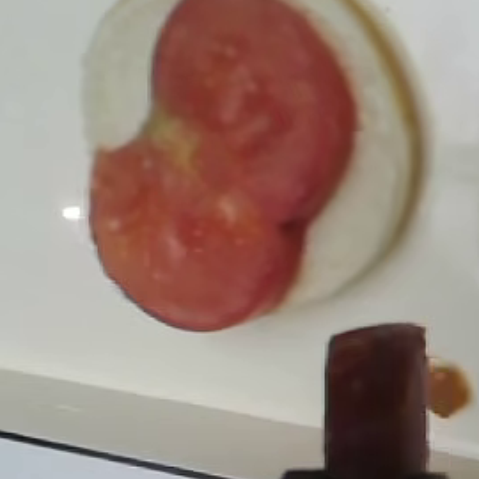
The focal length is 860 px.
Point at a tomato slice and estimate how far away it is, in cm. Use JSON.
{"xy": [247, 71], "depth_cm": 21.0}
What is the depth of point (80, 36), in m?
0.24
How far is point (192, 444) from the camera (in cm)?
26.0
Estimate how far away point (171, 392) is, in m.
0.28
